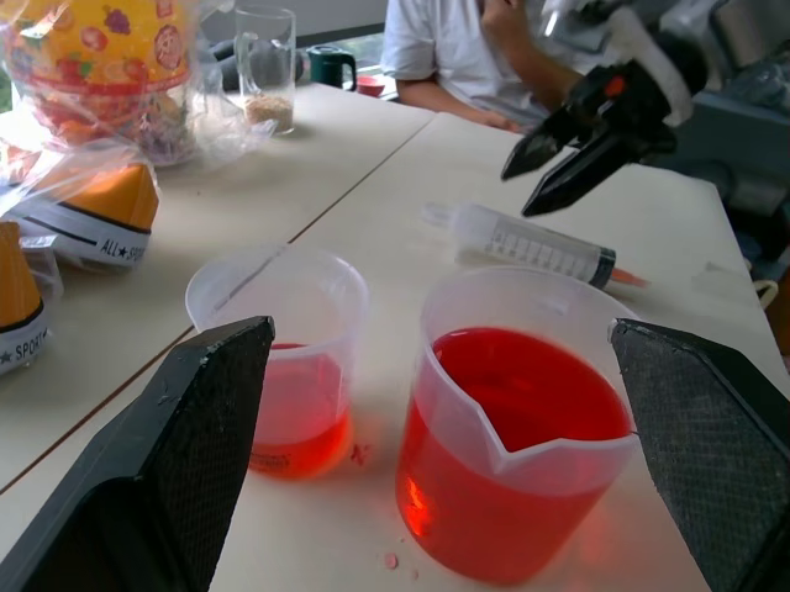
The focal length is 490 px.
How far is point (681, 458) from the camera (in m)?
0.076
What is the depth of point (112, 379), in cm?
26.1
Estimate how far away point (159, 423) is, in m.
0.061
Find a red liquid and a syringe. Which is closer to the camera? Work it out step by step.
Red liquid: at (319, 440), depth ≈ 22.7 cm
Syringe: at (498, 234), depth ≈ 37.4 cm
Comparison: 22.7 < 37.4
Closer: red liquid
